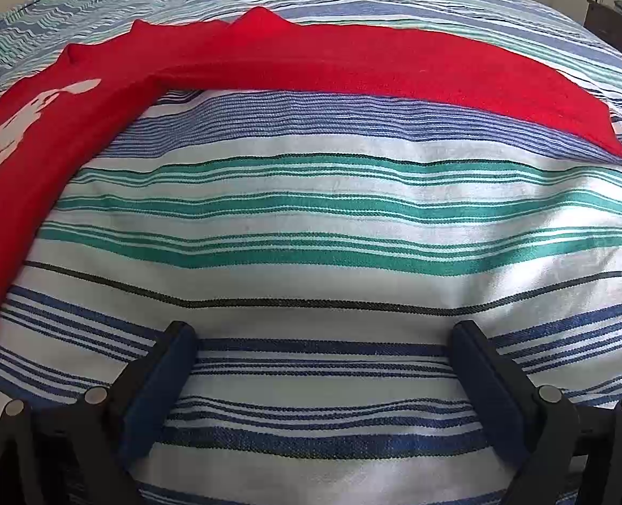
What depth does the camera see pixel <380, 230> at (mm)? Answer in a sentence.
From the viewpoint of this photo, pixel <380, 230> is 108 mm away.

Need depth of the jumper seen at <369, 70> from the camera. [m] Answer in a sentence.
The z-distance from the camera to the jumper seen at <369, 70> is 0.164 m.

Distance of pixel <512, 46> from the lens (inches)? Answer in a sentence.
The depth of pixel <512, 46> is 8.2 in.

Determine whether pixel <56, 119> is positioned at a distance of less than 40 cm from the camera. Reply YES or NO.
YES.

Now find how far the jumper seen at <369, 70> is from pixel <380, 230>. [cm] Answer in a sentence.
Measured in 3D, the distance from pixel <380, 230> to the jumper seen at <369, 70> is 11.1 cm.

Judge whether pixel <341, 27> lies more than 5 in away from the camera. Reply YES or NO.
YES.

